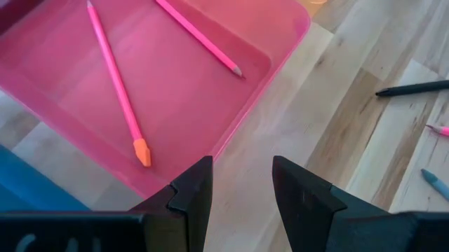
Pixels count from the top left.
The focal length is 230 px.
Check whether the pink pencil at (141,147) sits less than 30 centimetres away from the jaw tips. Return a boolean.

True

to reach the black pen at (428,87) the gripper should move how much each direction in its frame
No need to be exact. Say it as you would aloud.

Right twenty-one centimetres, up one centimetre and forward fifteen centimetres

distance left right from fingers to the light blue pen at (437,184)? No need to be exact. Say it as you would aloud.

Right twenty centimetres

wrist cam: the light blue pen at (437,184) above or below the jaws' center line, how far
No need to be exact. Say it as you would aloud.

Down seven centimetres

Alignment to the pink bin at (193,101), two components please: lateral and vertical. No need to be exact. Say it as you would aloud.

Left four centimetres and up zero centimetres

